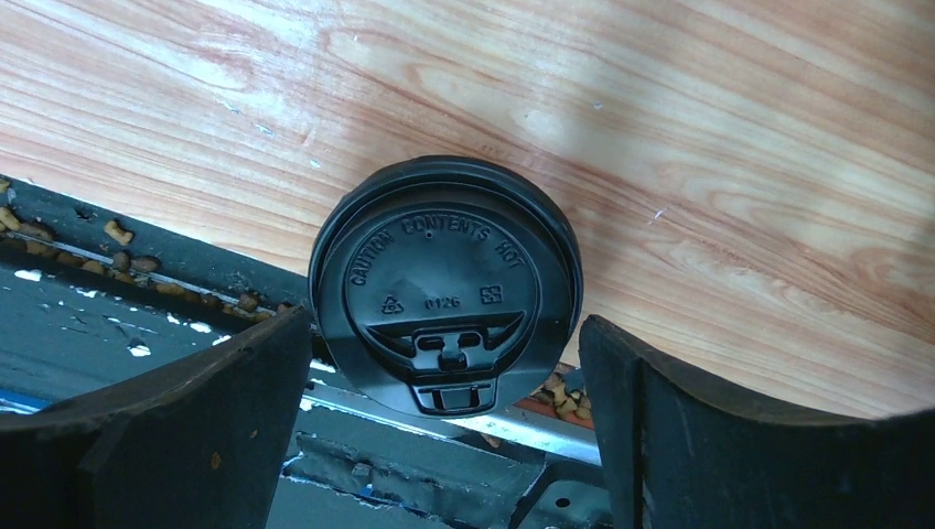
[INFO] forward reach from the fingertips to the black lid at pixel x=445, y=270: 6 millimeters
